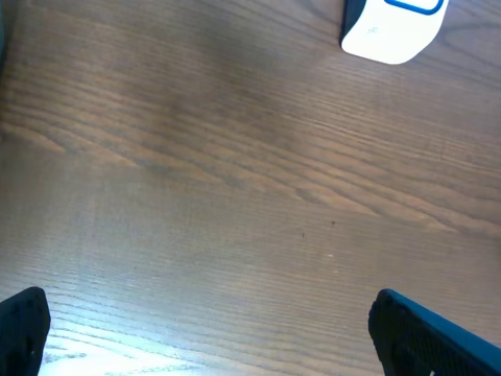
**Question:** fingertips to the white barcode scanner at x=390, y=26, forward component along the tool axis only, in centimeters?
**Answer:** Approximately 32.6 centimeters.

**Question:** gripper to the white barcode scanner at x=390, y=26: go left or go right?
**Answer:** From what I can see, right.

